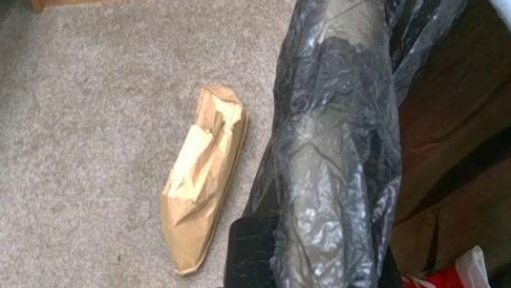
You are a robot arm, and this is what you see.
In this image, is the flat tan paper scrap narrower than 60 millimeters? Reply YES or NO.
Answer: NO
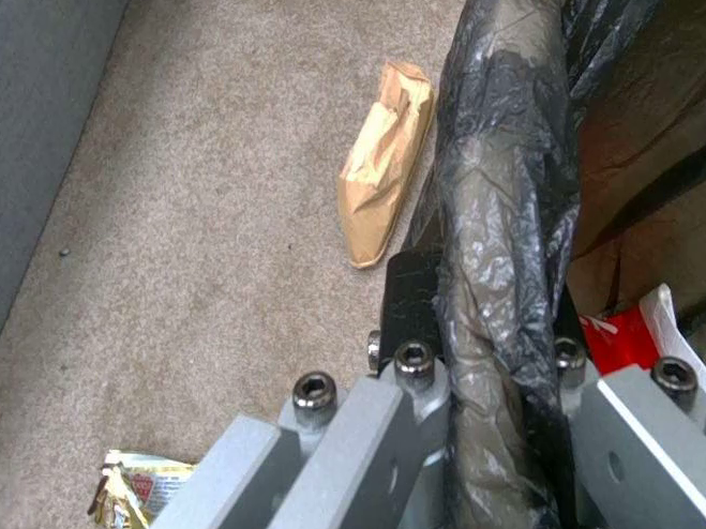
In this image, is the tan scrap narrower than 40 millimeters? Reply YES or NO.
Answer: NO
